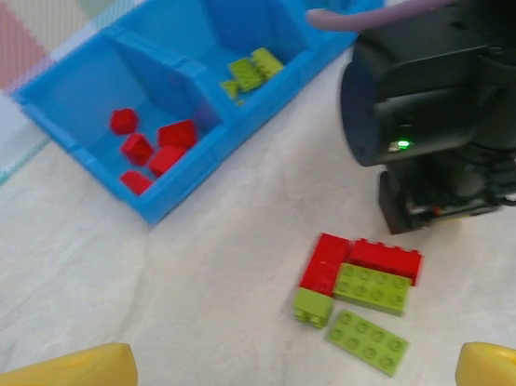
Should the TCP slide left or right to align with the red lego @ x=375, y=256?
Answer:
Right.
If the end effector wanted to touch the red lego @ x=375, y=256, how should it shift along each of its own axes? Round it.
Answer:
8 centimetres right, 10 centimetres down, 22 centimetres forward.
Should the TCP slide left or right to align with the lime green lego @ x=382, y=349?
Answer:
Right.
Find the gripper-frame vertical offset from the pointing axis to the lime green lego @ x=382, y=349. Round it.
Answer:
16 centimetres down.
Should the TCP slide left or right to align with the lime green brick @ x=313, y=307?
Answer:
Right.
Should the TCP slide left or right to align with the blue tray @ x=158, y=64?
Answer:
Left.
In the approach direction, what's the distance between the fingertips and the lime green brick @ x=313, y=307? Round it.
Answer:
19 centimetres.
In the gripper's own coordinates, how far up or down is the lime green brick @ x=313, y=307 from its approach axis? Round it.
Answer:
13 centimetres down.
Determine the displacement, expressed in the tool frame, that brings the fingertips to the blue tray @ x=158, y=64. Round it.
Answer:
16 centimetres left, 5 centimetres up, 40 centimetres forward.
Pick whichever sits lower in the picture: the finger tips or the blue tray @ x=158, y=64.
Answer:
The finger tips.
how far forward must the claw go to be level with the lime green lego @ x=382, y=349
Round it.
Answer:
16 centimetres.
